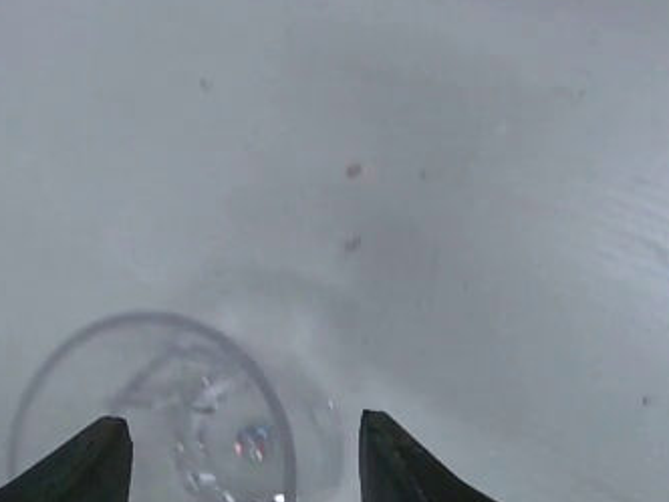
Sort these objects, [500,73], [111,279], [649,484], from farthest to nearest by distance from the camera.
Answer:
[111,279] > [500,73] > [649,484]

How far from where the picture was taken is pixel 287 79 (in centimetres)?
30.1

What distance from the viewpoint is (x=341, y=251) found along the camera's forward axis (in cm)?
28.7

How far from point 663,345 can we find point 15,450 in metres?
0.244

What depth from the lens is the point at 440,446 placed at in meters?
0.269

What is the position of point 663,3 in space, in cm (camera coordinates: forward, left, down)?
(27.2, -10.5, -7.9)

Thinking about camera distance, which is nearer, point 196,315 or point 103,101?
point 196,315

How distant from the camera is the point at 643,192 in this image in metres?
0.265

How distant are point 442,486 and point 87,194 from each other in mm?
248

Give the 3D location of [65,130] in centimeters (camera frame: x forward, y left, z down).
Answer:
(32.2, 11.0, -4.9)

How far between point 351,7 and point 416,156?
61mm

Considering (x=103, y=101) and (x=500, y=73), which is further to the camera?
(x=103, y=101)

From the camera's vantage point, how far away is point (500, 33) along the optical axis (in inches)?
11.16

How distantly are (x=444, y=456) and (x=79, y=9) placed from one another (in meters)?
0.229

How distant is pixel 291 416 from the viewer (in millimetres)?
283

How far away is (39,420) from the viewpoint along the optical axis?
0.307 meters

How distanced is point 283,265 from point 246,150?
4.6cm

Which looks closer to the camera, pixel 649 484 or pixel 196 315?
pixel 649 484

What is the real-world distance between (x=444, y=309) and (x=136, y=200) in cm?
12.7

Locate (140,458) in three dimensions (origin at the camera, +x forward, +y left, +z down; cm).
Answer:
(29.5, 7.4, 7.9)

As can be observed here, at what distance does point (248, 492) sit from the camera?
0.927 feet

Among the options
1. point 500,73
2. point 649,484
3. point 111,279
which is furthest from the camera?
point 111,279

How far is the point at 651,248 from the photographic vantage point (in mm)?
262
